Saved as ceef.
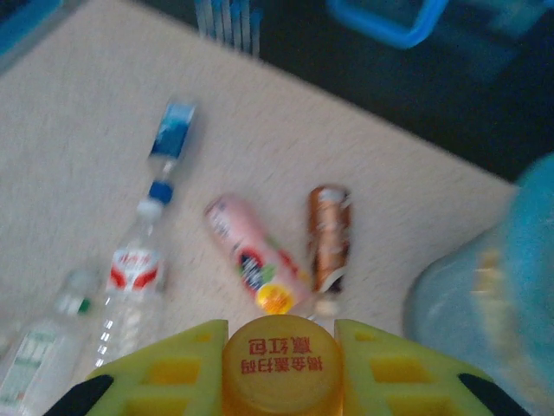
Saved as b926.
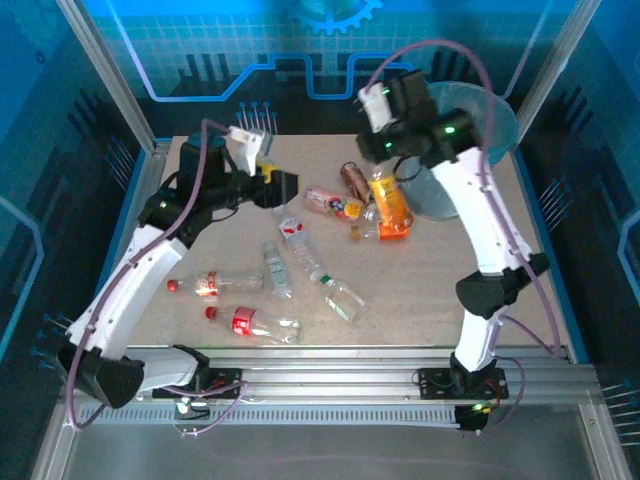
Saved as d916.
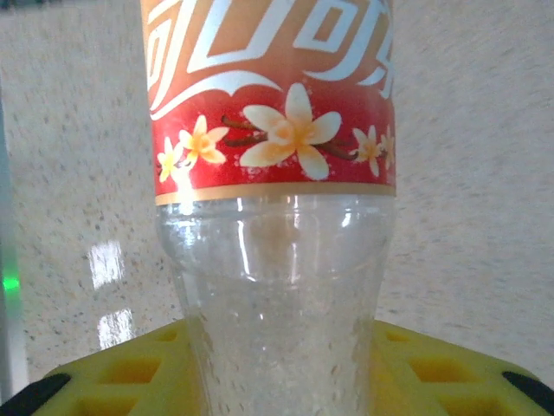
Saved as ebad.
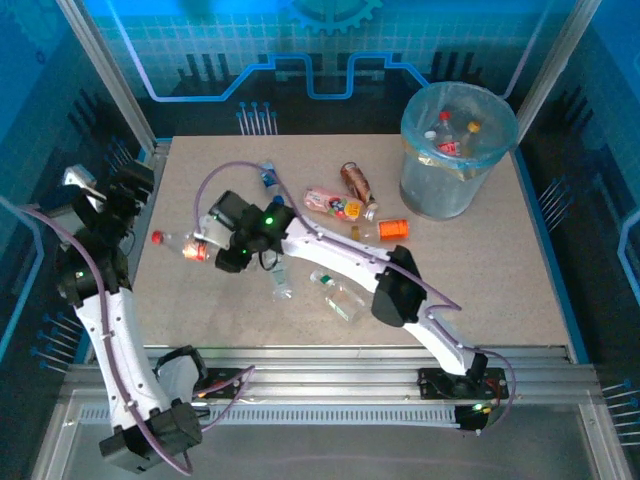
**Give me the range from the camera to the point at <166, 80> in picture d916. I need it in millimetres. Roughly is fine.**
72 millimeters

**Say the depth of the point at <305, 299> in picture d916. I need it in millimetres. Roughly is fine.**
69 millimeters

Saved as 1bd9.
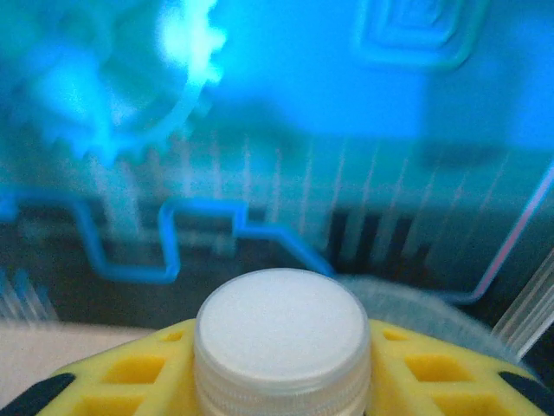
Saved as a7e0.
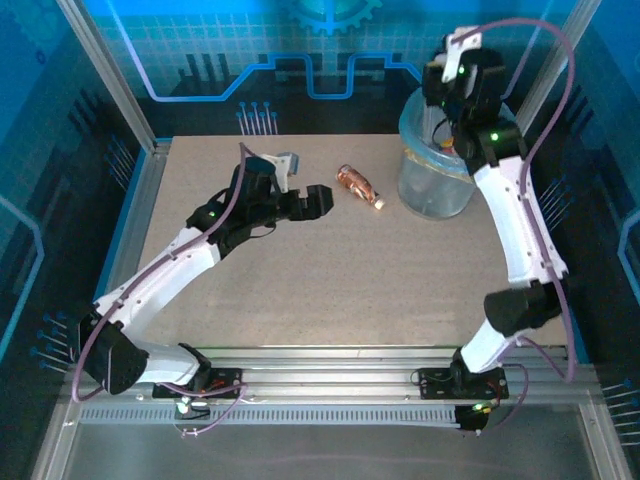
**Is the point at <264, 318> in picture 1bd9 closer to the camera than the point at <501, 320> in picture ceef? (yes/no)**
yes

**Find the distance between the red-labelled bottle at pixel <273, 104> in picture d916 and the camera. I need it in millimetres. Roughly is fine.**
66 millimeters

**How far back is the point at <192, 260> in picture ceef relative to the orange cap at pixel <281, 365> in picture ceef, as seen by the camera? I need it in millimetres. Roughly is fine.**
390 millimeters

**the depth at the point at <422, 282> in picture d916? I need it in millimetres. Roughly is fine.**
251 millimeters

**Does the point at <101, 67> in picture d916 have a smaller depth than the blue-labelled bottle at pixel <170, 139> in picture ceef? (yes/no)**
yes

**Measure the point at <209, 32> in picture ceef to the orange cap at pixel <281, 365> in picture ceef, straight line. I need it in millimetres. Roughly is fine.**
637 millimeters

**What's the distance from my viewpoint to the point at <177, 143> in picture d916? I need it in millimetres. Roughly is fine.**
71 millimeters

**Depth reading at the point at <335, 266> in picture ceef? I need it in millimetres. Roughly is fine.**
424 millimeters

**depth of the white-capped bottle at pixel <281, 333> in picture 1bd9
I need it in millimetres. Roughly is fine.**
72 millimeters

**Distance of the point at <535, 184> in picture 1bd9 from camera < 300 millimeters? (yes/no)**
no

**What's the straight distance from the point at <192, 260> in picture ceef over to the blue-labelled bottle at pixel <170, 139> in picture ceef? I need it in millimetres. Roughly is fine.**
168 millimeters

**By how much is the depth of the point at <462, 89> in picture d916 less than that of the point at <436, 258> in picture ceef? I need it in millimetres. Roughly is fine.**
191 millimeters

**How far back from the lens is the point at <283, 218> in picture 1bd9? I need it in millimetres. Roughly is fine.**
452 millimeters

